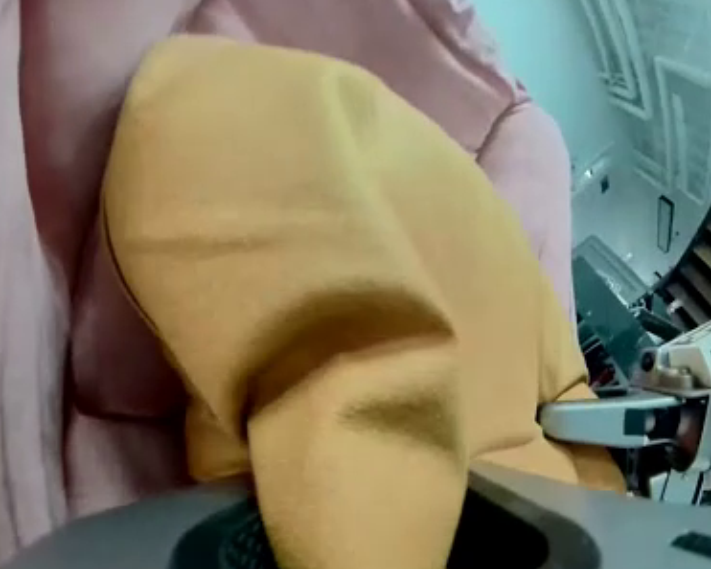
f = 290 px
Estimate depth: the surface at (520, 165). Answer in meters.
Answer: 0.355m.
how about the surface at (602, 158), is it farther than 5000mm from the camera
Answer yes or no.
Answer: No.
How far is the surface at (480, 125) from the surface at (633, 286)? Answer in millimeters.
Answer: 1576mm.
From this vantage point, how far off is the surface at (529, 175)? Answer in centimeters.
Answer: 35.2cm.
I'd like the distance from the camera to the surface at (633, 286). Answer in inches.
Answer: 46.0in.
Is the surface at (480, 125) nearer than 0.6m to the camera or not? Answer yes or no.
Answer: Yes.
